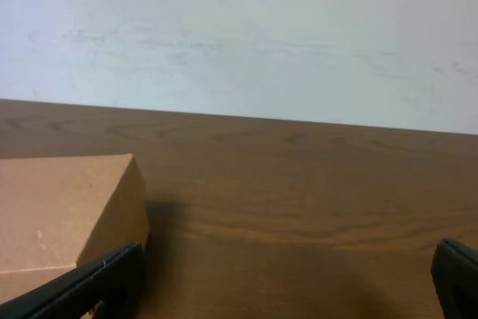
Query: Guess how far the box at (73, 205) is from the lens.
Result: 20.5 centimetres
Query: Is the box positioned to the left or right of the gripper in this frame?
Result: Left
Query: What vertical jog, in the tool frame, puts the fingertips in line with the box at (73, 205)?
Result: Down by 4.5 centimetres
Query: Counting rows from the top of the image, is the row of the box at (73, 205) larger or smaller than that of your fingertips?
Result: Smaller
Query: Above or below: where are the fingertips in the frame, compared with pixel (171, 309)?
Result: Above
